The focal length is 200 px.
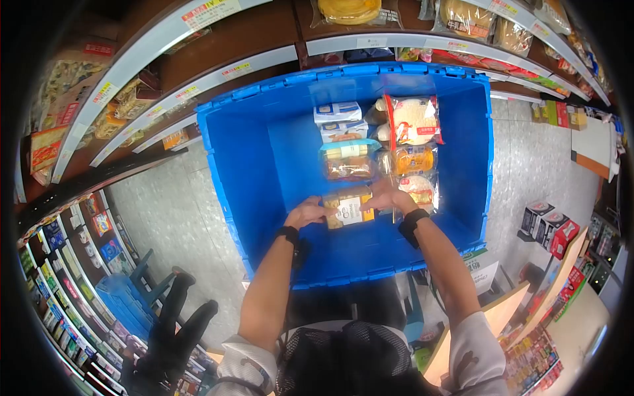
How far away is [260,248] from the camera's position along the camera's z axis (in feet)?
1.563

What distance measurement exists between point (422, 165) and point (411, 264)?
277 millimetres

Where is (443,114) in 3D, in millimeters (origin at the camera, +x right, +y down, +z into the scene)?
(337, -229, 437)

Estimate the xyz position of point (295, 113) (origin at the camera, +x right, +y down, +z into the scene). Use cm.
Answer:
(-7.6, -28.3, 64.0)

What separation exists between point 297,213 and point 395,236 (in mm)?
272

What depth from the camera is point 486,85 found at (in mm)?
260

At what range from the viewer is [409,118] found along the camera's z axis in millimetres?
447

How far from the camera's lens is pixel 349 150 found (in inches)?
20.56

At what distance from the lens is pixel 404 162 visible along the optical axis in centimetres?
51.0

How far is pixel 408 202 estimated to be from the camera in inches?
14.80

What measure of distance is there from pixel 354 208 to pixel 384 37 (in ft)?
1.396

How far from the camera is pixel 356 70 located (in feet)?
0.882

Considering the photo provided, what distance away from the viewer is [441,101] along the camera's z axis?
16.74 inches

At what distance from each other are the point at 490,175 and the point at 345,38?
0.422 metres

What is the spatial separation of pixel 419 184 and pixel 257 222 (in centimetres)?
45.4

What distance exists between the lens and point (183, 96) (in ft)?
1.146

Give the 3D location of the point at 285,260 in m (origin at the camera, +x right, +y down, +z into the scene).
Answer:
(-0.057, 0.113, 0.355)
